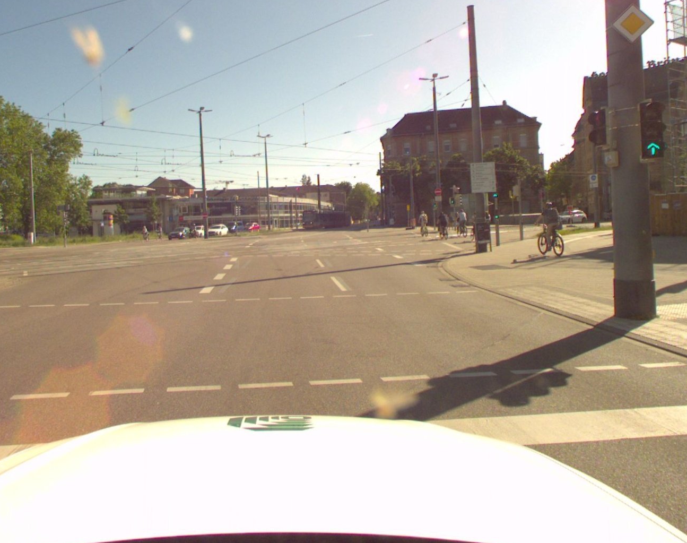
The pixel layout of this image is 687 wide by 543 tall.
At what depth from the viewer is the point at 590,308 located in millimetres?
9388

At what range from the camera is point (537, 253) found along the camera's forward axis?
2024cm

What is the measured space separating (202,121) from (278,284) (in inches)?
1746

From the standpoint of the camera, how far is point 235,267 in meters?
17.9

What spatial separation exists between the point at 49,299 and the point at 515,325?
9191 millimetres

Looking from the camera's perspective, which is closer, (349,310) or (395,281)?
(349,310)

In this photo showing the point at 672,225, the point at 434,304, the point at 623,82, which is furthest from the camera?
the point at 672,225

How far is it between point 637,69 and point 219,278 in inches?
421

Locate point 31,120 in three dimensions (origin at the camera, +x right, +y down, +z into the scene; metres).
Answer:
(-47.66, -22.57, 70.25)

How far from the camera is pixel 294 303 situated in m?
10.2

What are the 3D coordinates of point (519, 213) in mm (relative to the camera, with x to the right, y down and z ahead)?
(26290, -9257, 84717)

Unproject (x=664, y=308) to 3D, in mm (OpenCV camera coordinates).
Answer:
(4907, 512, 9090)

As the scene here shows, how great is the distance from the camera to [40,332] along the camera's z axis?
721 centimetres

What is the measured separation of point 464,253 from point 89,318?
17.2 m

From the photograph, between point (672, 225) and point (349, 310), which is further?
point (672, 225)

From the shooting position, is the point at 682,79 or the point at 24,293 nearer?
the point at 24,293

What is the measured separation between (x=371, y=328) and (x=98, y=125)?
15.6 m

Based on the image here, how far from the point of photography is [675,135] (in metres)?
35.0

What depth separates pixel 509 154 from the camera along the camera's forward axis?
78988mm

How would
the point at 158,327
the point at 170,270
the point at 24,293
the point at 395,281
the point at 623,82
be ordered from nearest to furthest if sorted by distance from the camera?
the point at 158,327 < the point at 623,82 < the point at 24,293 < the point at 395,281 < the point at 170,270

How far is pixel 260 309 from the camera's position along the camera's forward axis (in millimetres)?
9437

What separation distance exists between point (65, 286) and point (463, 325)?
10376mm

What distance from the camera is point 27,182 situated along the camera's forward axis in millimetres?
58784
